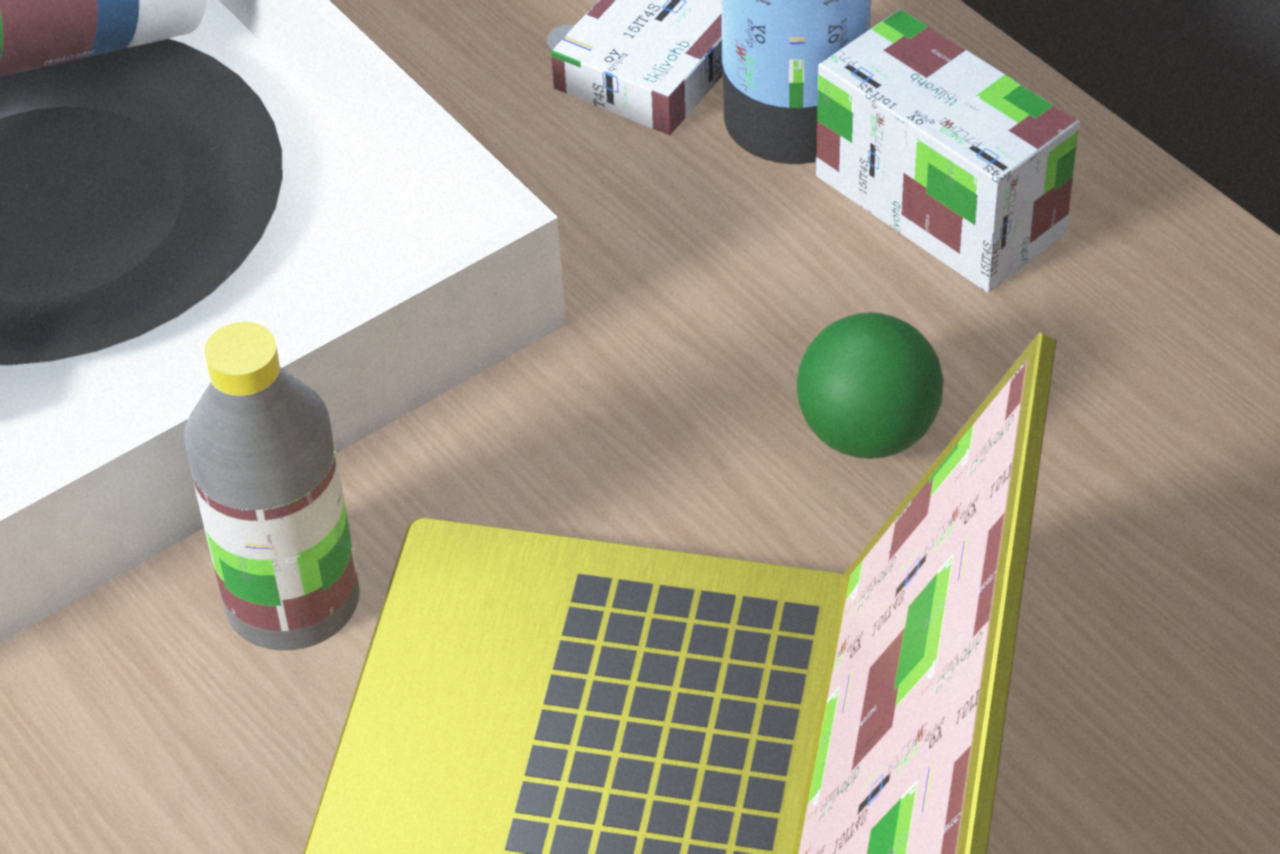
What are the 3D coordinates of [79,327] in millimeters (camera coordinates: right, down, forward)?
(-276, -49, 1385)

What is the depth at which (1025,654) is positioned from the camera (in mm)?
1254

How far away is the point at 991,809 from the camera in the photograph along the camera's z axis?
987 mm

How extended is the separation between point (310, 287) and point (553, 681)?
0.933ft

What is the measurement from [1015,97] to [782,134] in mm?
132

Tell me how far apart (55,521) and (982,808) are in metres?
0.472

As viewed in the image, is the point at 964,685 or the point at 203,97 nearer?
the point at 964,685

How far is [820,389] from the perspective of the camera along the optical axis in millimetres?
1292

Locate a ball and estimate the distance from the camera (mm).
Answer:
[870, 385], 1282 mm

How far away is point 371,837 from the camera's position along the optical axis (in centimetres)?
118.8

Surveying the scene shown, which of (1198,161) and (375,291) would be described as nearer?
(375,291)

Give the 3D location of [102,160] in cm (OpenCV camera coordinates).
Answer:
(-28.2, -14.0, 147.5)

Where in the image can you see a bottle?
[270,495]

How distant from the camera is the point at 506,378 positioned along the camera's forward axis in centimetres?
137.3

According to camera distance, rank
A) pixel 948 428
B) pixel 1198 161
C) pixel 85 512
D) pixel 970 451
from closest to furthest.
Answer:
1. pixel 970 451
2. pixel 85 512
3. pixel 948 428
4. pixel 1198 161

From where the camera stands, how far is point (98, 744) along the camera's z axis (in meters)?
1.239

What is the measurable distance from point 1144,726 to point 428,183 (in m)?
0.464

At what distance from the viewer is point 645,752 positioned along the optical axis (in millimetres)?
1211

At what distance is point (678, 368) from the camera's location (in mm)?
1374
